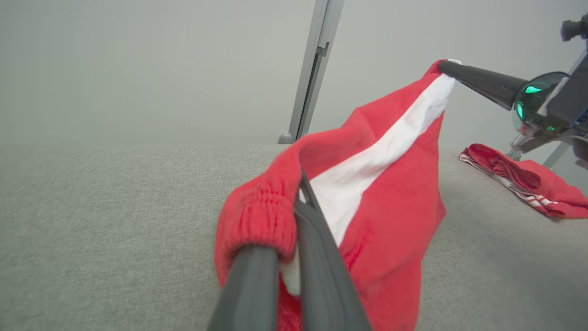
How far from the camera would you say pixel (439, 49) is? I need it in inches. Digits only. 26.4
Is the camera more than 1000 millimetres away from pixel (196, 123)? no
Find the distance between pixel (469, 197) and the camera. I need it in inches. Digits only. 12.8
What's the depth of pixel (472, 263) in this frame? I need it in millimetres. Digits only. 220
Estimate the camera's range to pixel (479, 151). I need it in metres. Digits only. 0.444
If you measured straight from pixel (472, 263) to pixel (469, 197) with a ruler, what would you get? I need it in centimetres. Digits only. 13.9
